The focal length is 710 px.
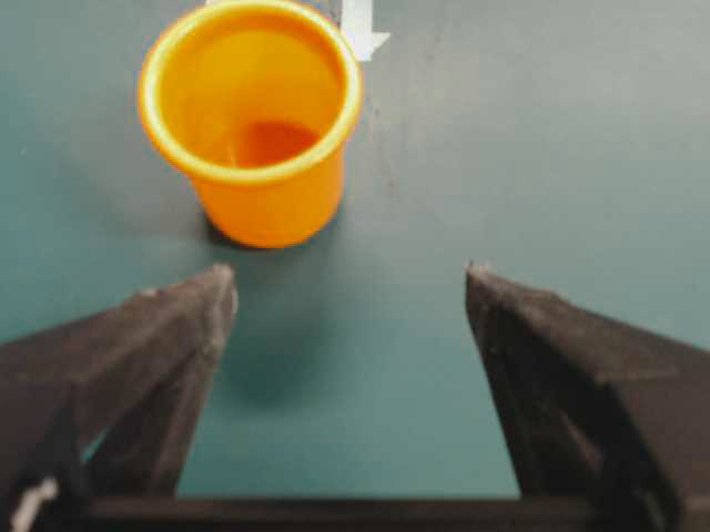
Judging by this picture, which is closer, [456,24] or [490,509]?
[490,509]

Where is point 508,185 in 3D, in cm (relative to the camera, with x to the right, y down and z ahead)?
(5.2, -2.4, 22.0)

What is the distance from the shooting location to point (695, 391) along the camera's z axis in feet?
0.266

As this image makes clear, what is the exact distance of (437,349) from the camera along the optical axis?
19.8 cm

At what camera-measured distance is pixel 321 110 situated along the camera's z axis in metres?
0.204

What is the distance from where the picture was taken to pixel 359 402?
0.631 feet

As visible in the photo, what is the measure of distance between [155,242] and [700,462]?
168 mm

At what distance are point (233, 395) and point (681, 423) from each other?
0.450ft

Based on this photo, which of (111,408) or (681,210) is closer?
(111,408)

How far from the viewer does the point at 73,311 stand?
197 millimetres

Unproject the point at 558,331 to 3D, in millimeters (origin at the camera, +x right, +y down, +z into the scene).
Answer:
(31, 10, 101)

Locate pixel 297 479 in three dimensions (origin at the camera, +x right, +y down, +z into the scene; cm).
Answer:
(-1.2, 5.7, 18.3)

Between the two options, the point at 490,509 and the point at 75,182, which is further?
the point at 75,182

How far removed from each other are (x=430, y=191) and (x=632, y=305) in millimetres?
68

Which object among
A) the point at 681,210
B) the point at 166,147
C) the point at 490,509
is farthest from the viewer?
the point at 681,210

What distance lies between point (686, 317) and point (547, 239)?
4.4 cm

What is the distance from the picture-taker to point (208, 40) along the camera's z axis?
179 millimetres

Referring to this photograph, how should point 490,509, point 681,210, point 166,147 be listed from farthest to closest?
1. point 681,210
2. point 166,147
3. point 490,509

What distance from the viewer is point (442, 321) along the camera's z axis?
7.89 inches

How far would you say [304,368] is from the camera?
196 mm

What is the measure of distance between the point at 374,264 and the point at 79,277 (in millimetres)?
85

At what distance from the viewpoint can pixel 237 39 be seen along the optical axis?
0.184m

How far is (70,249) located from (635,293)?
0.165m
